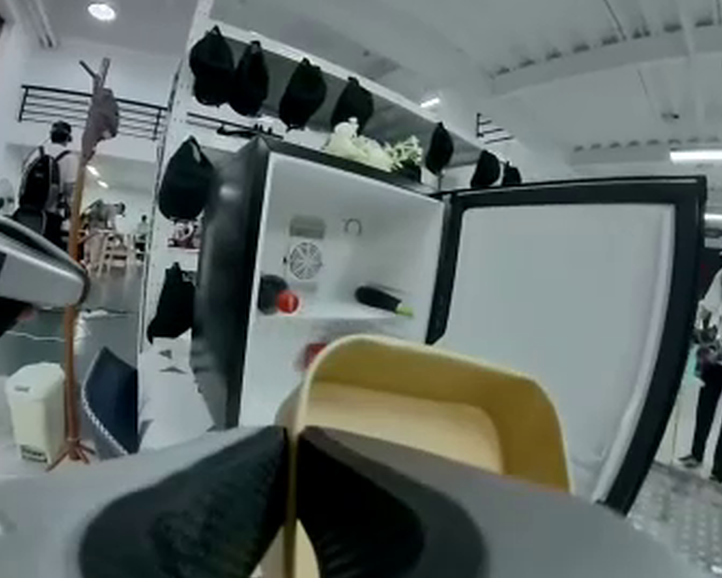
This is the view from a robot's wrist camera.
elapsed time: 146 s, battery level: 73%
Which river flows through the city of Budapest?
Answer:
The Danube flows through Budapest.
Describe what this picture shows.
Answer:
A gripper holds a yellow tray in front of a small open fridge with a few items inside, in a large white room with black bags or caps hanging on a rack.
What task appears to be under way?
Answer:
The gripper seems to be putting a yellow tray into the fridge or taking it out.
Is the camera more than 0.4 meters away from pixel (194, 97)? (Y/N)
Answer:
Y
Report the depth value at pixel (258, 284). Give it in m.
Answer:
0.469
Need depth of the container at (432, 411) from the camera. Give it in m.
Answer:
0.172
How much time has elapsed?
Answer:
The elapsed time is 146 seconds.
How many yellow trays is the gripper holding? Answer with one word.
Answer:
One
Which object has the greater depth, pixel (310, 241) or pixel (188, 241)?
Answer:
pixel (188, 241)
